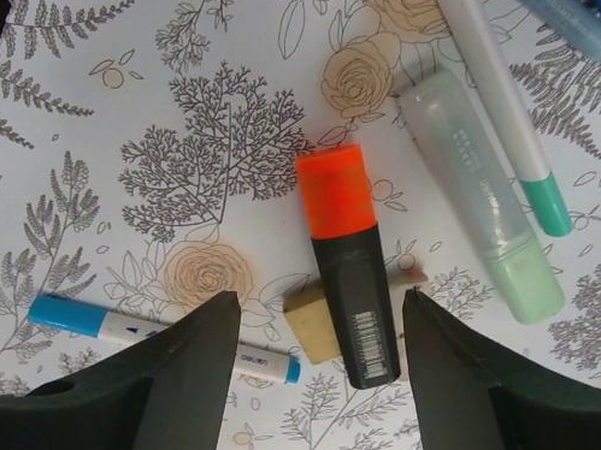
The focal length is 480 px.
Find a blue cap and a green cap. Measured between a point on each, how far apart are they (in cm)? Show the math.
Blue cap: pixel (63, 313), depth ≈ 20.4 cm
Green cap: pixel (523, 276), depth ≈ 19.8 cm
Offset in the image plane ≈ 19.8 cm
Depth offset = 20.4 - 19.8 = 0.6 cm
Distance = √(offset in the image plane² + depth offset²) = √(19.8² + 0.6²) = 19.8 cm
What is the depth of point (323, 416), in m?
0.250
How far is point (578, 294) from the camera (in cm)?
22.6
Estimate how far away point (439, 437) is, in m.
0.103
